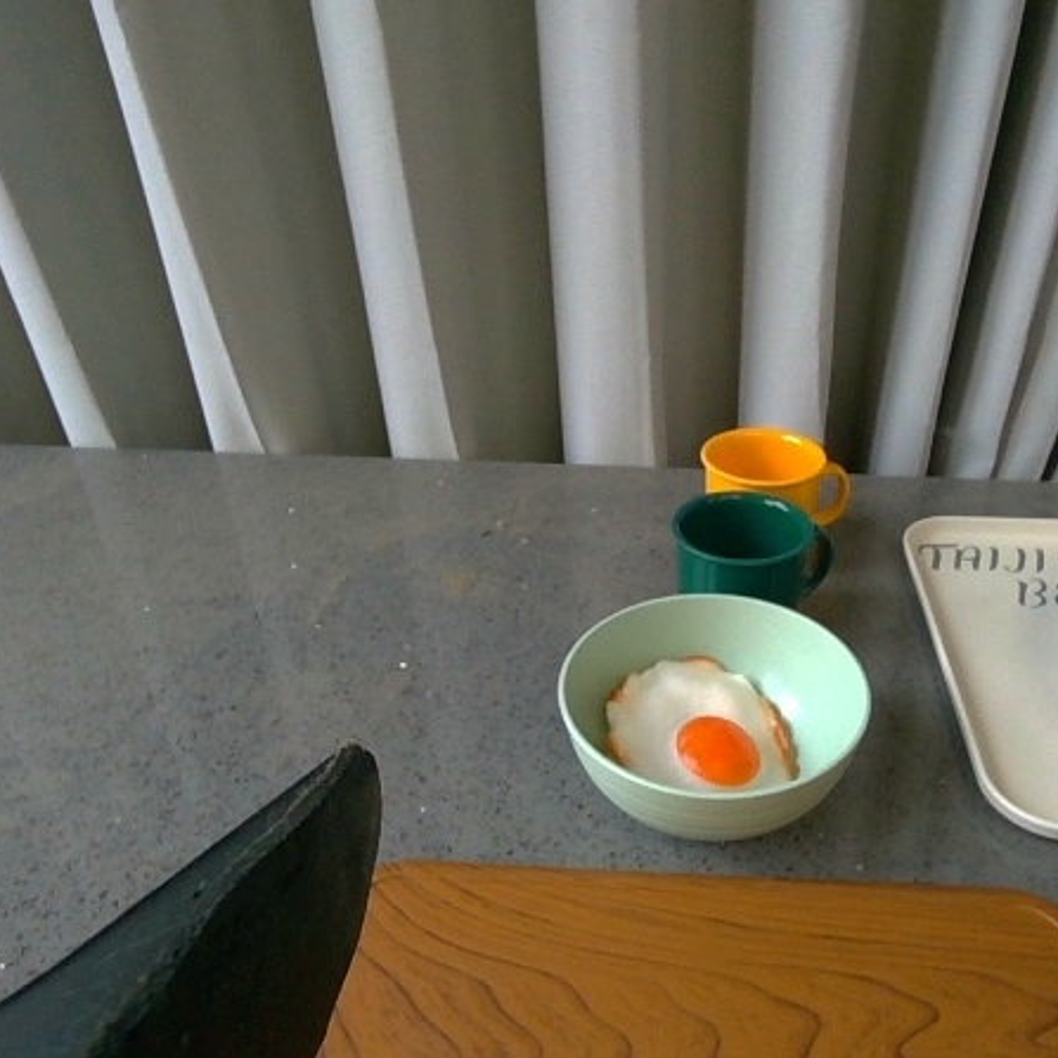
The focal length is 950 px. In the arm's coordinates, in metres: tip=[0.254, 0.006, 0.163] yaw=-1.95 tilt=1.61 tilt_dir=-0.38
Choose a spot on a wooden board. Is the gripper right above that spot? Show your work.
Wooden board: pixel (715, 1007)
Going straight down, the gripper lands: below the image
Gap right in the image ≈ 0.013 m
Gap up in the image ≈ 0.131 m
Image right, in the arm's axes = (cos(yaw), sin(yaw)) = (cos(-1.95), sin(-1.95)) = (-0.370, -0.929)
Image up, in the arm's axes = (-sin(yaw), cos(yaw)) = (0.929, -0.370)
Move = gap right × image right + gap up × image up = 0.013 × (-0.370, -0.929) + 0.131 × (0.929, -0.370) = (0.117, -0.061) m
Target = tip + move = (0.254, 0.006) + (0.117, -0.061) = (0.371, -0.055) m
Distance to move = √(0.117² + (-0.061)²) = 0.132 m
Lined up (within 0.02 m)? 0.132 ≥ 0.02, so no
